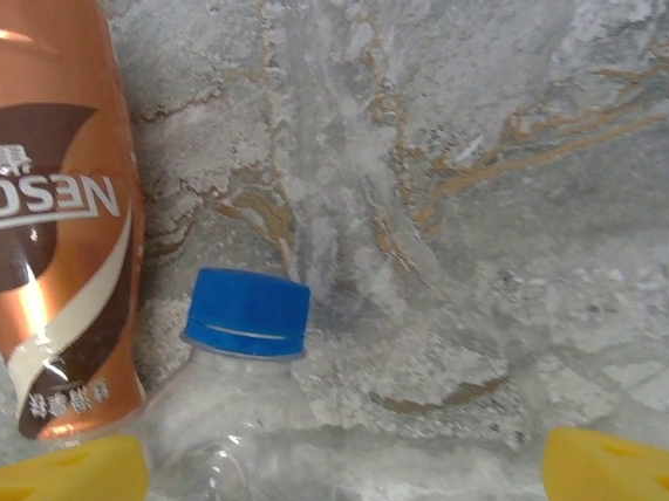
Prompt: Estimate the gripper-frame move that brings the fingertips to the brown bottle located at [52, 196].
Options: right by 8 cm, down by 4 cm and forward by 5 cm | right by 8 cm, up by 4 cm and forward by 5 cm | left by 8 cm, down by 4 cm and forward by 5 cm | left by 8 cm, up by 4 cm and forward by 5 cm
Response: left by 8 cm, up by 4 cm and forward by 5 cm

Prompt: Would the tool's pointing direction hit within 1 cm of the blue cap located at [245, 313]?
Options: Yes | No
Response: No

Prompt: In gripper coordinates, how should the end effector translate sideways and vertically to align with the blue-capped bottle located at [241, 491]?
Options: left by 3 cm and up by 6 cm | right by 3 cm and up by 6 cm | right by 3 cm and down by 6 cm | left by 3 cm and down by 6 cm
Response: left by 3 cm and down by 6 cm

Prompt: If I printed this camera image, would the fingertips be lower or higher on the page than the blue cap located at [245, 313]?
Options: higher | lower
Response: lower

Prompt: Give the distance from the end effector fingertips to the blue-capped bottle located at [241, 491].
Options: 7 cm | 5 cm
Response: 7 cm

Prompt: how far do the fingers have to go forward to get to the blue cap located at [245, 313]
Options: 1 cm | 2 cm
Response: 2 cm

